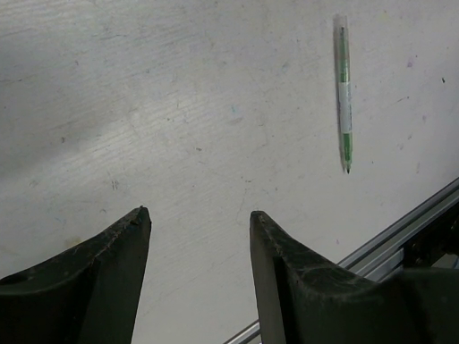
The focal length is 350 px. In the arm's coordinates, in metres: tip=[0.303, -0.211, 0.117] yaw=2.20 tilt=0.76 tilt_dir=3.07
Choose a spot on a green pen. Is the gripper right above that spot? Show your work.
Green pen: pixel (345, 117)
Where the gripper would land: (122, 160)
Gap right in the picture ≈ 0.204 m
Gap up in the picture ≈ 0.014 m
Picture right, in the arm's axes = (cos(yaw), sin(yaw)) = (cos(2.20), sin(2.20)) = (-0.589, 0.808)
Picture up, in the arm's axes = (-sin(yaw), cos(yaw)) = (-0.808, -0.589)
Move = gap right · picture right + gap up · picture up = 0.204 · (-0.589, 0.808) + 0.014 · (-0.808, -0.589) = (-0.131, 0.157) m
Target = tip + move = (0.303, -0.211) + (-0.131, 0.157) = (0.172, -0.054) m
Length of the move = √((-0.131)² + 0.157²) = 0.204 m
Lined up (within 0.02 m)? 0.204 ≥ 0.02, so no
